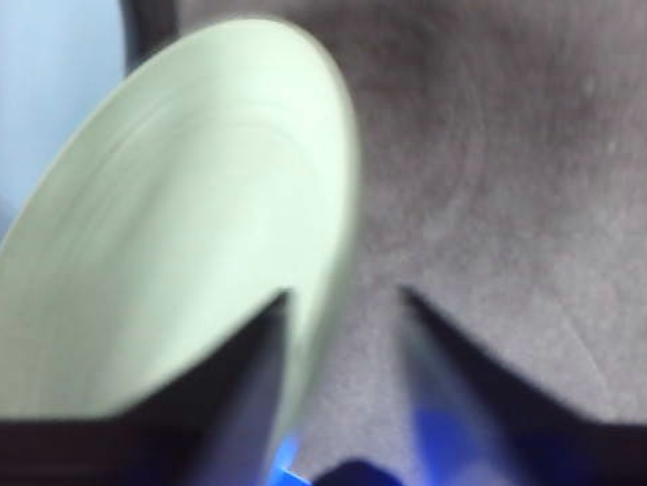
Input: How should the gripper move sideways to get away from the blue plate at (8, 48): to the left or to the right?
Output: Right.
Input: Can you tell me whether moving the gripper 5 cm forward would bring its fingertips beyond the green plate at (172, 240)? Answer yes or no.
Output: No.
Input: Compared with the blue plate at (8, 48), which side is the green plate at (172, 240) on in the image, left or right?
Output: Right.
